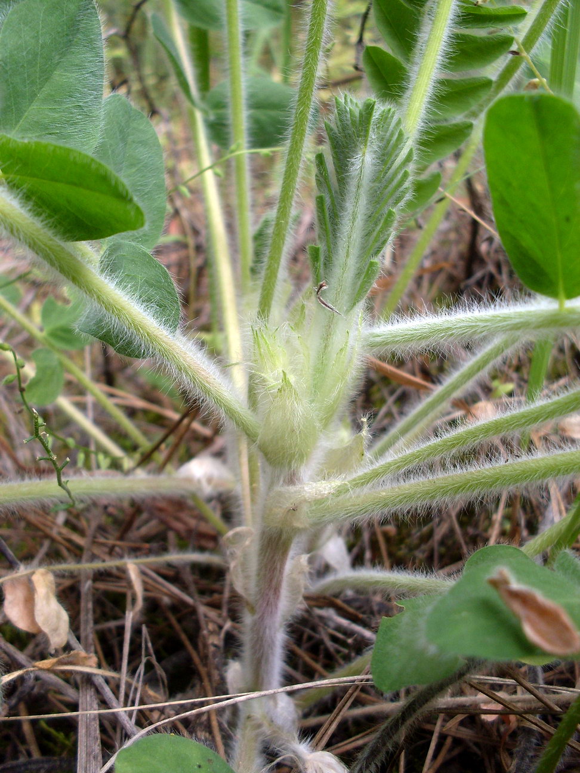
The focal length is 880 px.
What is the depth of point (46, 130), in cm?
20.1
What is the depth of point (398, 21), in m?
0.247
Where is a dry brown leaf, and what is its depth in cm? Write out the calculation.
Location: (49, 609)
Opposite edges: (39, 569), (59, 646)
Size in pixels = √((59 − 39)² + (646 − 569)²) = 80 px
True size ≈ 2.1 cm
Depth = focal length × true size / size in pixels = 880 × 2.1 / 80 = 23.1 cm
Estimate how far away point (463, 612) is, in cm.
16.4
